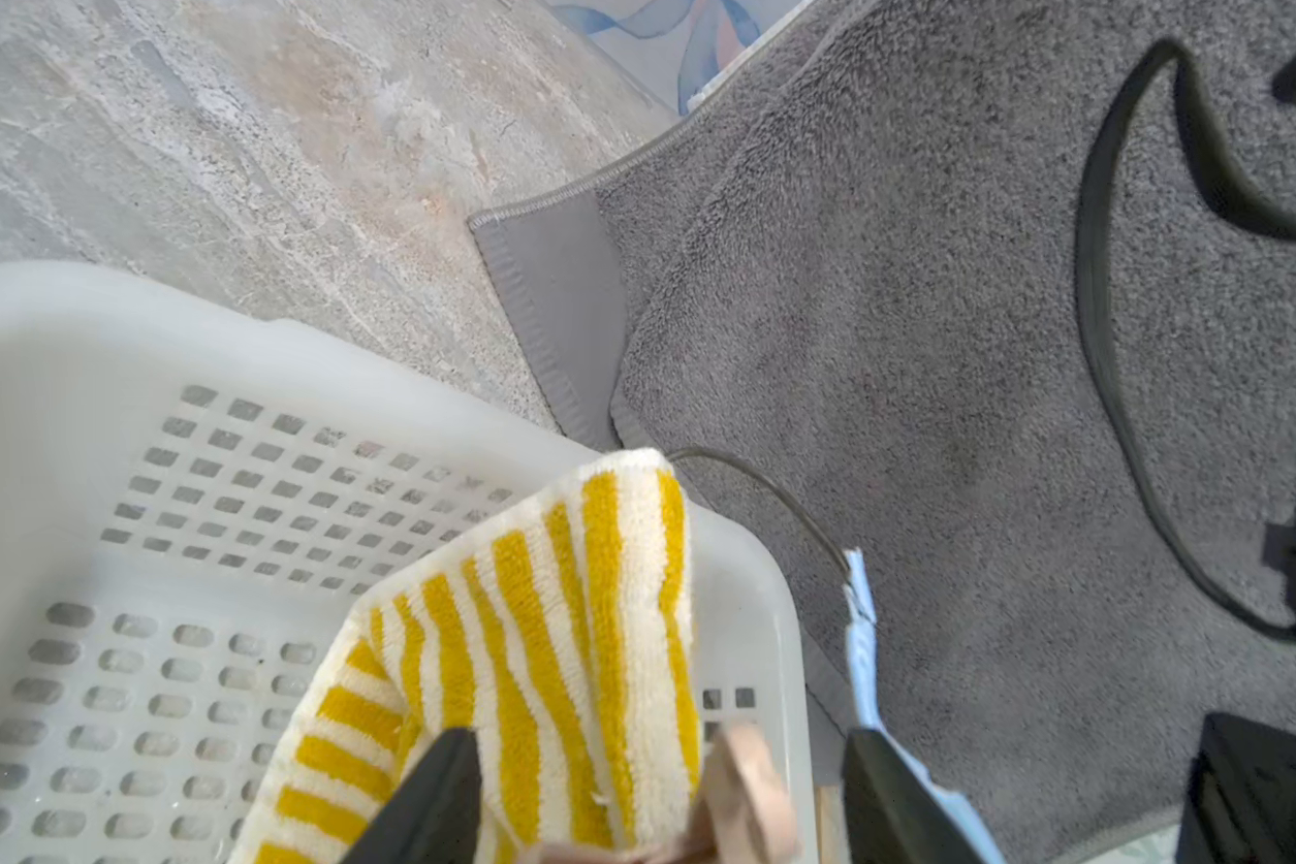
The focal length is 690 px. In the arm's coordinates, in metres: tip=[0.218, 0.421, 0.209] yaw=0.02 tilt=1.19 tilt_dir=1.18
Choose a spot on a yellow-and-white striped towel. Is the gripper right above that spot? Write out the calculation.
Yellow-and-white striped towel: pixel (571, 607)
Spot straight below the gripper: (298, 790)
Offset right in the picture ≈ 0.013 m
Offset up in the picture ≈ 0.030 m
Picture right, in the arm's axes = (cos(yaw), sin(yaw)) = (cos(0.02), sin(0.02)) = (1.000, 0.020)
Picture up, in the arm's axes = (-sin(yaw), cos(yaw)) = (-0.020, 1.000)
Move = offset right × picture right + offset up × picture up = 0.013 × (1.000, 0.020) + 0.030 × (-0.020, 1.000) = (0.012, 0.030) m
Goal = tip + move = (0.218, 0.421) + (0.012, 0.030) = (0.230, 0.451) m
Length of the move = √(0.012² + 0.030²) = 0.032 m
Lined up (within 0.02 m)? 0.032 ≥ 0.02, so no
